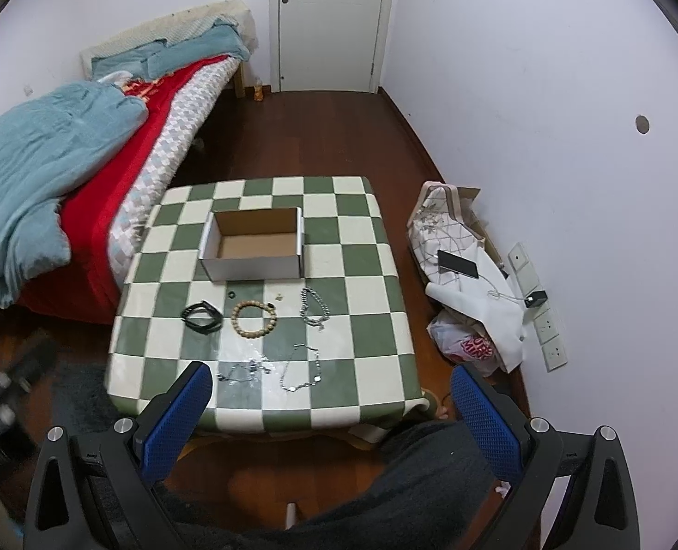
The point at (400, 357) is how far from the camera? Answer: Approximately 17.9 in
the point at (270, 74) or the point at (485, 241) nearer to camera Answer: The point at (485, 241)
What depth does the camera see the point at (423, 333) at? Answer: Approximately 37.7 in
So how much further back is the point at (462, 111) than the point at (348, 471), then? Answer: Approximately 15.2 in
What's the z-distance of the point at (244, 85) from the camera? Answer: Approximately 74.9 in
For the log: distance between the point at (423, 333) and the point at (485, 241)? Answer: Approximately 16.5 in
